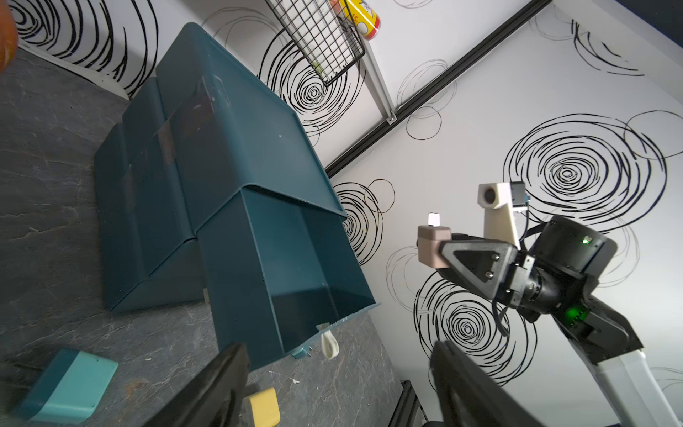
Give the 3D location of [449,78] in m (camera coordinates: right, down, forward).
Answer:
(0.375, -0.435, 0.807)

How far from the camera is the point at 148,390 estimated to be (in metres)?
0.245

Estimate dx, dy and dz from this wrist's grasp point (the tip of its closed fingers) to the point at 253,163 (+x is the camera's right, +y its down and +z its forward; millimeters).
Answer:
(-72, -92, 107)

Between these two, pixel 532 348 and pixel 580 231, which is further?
pixel 532 348

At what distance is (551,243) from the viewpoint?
31.6 cm

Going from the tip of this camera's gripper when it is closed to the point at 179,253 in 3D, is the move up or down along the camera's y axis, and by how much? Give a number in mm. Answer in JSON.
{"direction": "up", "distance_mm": 20}

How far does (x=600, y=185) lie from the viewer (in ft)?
2.046

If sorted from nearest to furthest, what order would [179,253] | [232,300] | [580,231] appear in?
[232,300]
[179,253]
[580,231]

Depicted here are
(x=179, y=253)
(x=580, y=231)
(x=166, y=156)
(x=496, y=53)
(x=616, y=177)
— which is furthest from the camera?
(x=496, y=53)

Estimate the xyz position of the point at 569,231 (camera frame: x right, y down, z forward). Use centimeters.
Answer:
(29.3, 1.9, 30.3)

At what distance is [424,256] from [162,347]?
0.324 meters

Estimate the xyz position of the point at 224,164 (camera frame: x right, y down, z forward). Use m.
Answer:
(-0.092, -0.039, 0.192)

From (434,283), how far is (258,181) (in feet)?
2.346

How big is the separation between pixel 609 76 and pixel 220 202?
1.009m

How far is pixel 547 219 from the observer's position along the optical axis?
0.662 meters

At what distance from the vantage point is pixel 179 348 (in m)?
0.288

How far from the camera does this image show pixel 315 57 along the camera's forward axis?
0.374 metres

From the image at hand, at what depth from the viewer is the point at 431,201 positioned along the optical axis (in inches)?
31.44

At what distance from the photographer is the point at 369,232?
882 millimetres

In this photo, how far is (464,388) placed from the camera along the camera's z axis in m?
0.071

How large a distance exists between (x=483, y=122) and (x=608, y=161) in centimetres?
31.5

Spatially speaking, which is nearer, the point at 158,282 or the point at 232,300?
the point at 232,300

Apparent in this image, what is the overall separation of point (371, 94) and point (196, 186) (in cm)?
70.1

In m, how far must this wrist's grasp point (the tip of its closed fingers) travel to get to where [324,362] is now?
0.452

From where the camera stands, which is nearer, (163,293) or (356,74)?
(163,293)

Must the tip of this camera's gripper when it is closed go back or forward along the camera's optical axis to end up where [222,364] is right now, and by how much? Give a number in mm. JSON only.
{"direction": "back", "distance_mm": 17}

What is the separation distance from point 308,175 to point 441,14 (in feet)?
2.108
